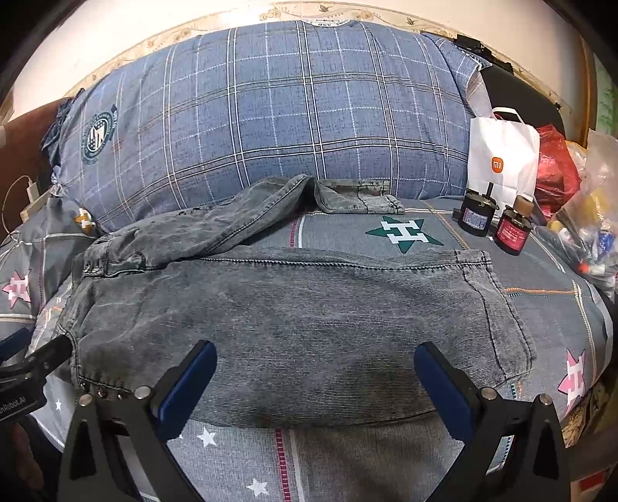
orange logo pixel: (497, 165)
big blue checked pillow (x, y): (270, 116)
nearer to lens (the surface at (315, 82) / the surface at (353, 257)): surface at (353, 257)
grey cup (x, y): can't see any grey cup
